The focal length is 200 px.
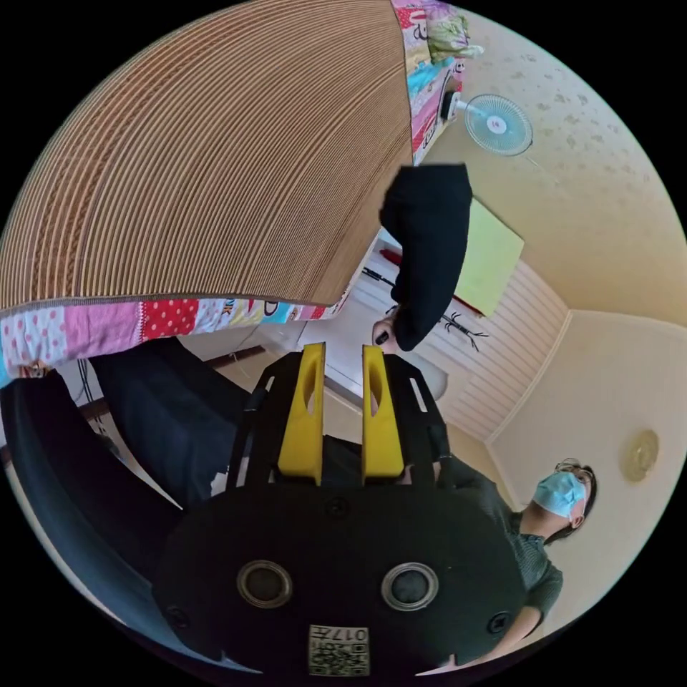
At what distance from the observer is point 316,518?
0.043m

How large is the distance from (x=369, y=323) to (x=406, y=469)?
220.4 cm

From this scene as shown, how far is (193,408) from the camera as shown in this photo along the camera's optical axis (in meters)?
0.247

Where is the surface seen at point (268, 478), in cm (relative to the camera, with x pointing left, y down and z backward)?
(2.6, 4.2, -5.7)

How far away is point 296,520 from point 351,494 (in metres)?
0.017

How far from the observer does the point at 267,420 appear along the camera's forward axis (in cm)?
7.6

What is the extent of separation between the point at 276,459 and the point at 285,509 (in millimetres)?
21

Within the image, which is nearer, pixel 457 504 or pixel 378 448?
pixel 457 504

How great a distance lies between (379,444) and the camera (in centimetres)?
7.0

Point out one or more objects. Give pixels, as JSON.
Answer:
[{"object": "person", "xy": [544, 537]}, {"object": "fan", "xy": [497, 126]}, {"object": "colourful patterned quilt", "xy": [106, 326]}, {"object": "pants", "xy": [150, 429]}, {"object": "yellow-green board", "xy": [490, 265]}, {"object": "woven straw mat", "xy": [215, 157]}]

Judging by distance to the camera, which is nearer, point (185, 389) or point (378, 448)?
point (378, 448)

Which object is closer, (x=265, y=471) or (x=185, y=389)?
(x=265, y=471)

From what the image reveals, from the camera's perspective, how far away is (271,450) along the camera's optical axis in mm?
66

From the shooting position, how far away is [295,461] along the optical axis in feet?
0.209

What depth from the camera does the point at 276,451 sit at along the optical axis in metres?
0.066

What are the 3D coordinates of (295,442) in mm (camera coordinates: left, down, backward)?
(18, 34, -70)

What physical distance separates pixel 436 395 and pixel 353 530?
98.89 inches

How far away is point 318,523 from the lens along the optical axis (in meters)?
0.042
